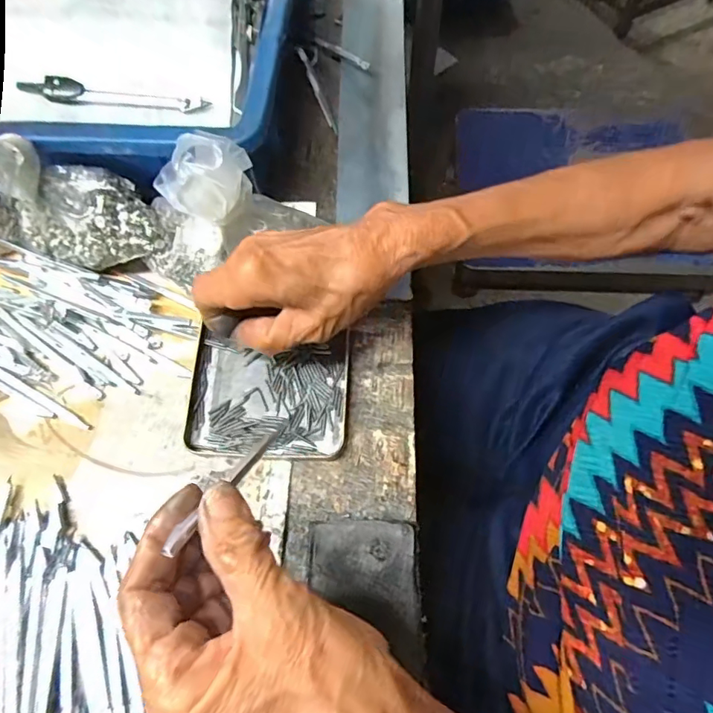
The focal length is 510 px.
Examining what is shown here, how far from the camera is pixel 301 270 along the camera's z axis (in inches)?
9.74

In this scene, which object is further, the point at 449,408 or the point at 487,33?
the point at 487,33

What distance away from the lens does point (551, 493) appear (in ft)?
1.034

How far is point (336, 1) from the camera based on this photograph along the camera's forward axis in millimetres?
465

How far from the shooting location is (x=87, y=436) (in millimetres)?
318

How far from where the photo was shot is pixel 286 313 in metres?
0.264

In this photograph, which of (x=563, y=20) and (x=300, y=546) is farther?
(x=563, y=20)

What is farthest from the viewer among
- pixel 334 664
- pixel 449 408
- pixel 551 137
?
pixel 551 137

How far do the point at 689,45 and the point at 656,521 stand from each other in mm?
1555

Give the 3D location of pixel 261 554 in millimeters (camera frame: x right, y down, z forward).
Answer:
(-34, 70, 180)

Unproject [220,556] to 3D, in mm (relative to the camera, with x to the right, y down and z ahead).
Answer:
(-48, 71, 179)

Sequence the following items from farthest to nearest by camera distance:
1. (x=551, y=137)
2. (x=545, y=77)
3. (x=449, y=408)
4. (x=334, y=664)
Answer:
(x=545, y=77), (x=551, y=137), (x=449, y=408), (x=334, y=664)

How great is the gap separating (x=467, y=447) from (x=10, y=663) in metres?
0.320

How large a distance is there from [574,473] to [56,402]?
32.0cm

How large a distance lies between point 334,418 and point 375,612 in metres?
0.108

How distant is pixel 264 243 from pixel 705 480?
0.758 feet

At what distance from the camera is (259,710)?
0.157 metres

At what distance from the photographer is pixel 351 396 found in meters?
0.317

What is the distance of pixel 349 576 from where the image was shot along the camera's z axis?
0.268 m

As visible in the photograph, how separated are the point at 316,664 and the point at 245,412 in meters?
0.175

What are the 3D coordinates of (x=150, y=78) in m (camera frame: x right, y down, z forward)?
(-0.128, -0.173, 0.315)

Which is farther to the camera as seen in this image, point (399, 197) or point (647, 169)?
point (399, 197)

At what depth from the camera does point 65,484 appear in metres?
0.306
